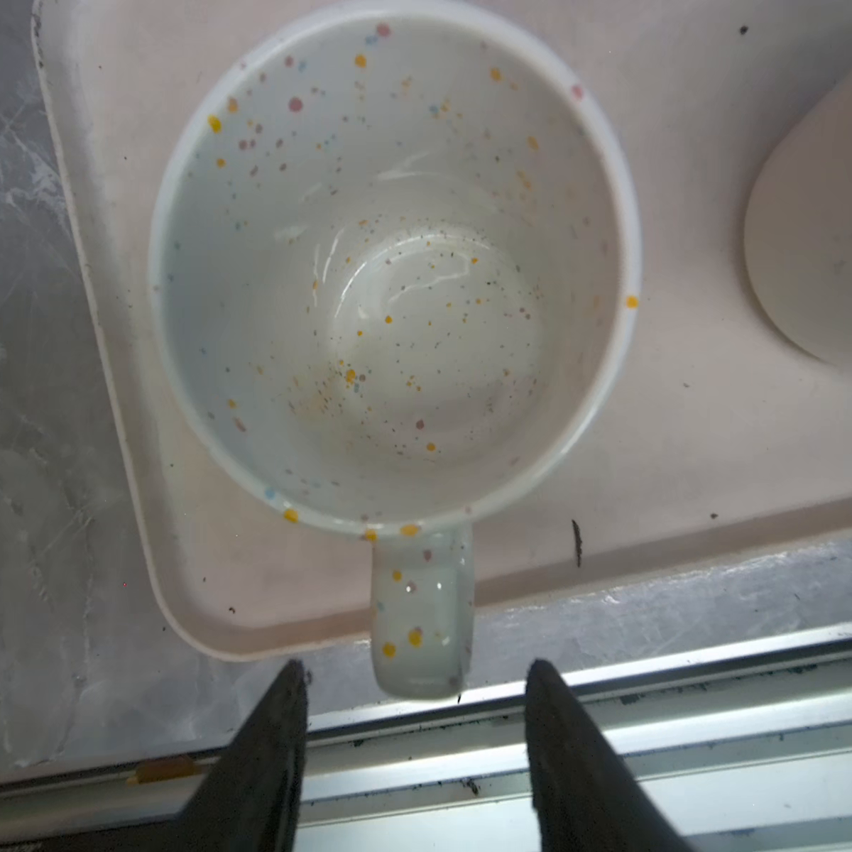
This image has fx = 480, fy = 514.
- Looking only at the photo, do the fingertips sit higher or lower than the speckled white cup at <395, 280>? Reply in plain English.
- In the photo, the fingertips appear lower than the speckled white cup at <395, 280>.
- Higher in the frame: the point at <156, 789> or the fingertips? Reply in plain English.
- The fingertips are higher in the frame.
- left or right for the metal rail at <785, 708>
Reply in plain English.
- To line up with the metal rail at <785, 708>, the gripper must shift right.
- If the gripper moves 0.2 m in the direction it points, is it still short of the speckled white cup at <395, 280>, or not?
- Nope.
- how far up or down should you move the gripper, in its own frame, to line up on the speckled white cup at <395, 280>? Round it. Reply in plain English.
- The TCP, moving up or down in the gripper's frame to center on the speckled white cup at <395, 280>, needs to go 5 cm up.
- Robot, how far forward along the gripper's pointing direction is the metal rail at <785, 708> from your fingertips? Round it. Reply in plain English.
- The gripper's remaining advance to be level with the metal rail at <785, 708> is 4 cm.
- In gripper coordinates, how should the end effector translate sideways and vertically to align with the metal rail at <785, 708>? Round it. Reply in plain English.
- Aligning the claw with the metal rail at <785, 708> in the gripper frame takes 13 cm right and 7 cm down.
